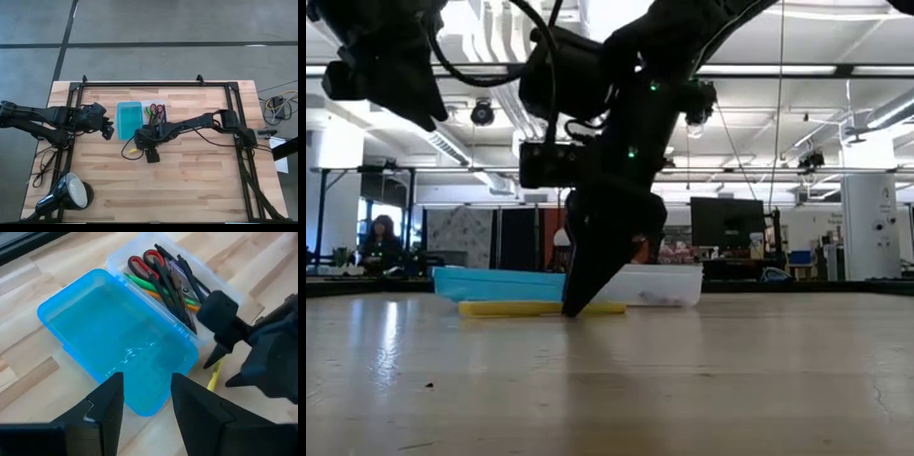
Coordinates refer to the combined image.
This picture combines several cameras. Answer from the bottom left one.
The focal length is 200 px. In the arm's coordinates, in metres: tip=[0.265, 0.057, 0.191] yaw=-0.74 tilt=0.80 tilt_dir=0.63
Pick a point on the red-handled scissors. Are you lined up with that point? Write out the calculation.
Red-handled scissors: at (143, 262)
Where the gripper would land if lowered vertically: (108, 416)
Gap right in the image: about 0.052 m
Gap up in the image: about 0.281 m
Image right, in the arm's axes = (cos(yaw), sin(yaw)) = (cos(-0.74), sin(-0.74)) = (0.738, -0.674)
Image up, in the arm's axes = (-sin(yaw), cos(yaw)) = (0.674, 0.738)
Move = gap right * image right + gap up * image up = 0.052 * (0.738, -0.674) + 0.281 * (0.674, 0.738) = (0.228, 0.172) m
Target = tip + move = (0.265, 0.057) + (0.228, 0.172) = (0.493, 0.229) m
Length of the move = sqrt(0.228^2 + 0.172^2) = 0.286 m
Lined up (within 0.02 m)? 0.286 >= 0.02, so no
